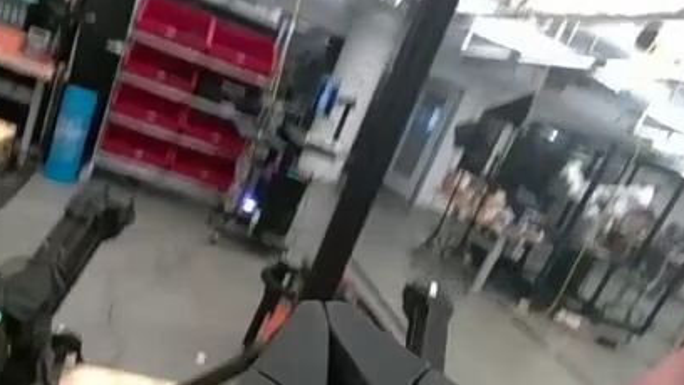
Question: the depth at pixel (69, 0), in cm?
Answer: approximately 428.1 cm

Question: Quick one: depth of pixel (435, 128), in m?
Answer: approximately 5.291 m

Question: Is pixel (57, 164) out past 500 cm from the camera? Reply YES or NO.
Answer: NO

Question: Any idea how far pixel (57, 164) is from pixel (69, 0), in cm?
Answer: approximately 133.5 cm

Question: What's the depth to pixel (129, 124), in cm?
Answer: approximately 469.3 cm

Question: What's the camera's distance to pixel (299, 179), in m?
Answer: approximately 4.792 m

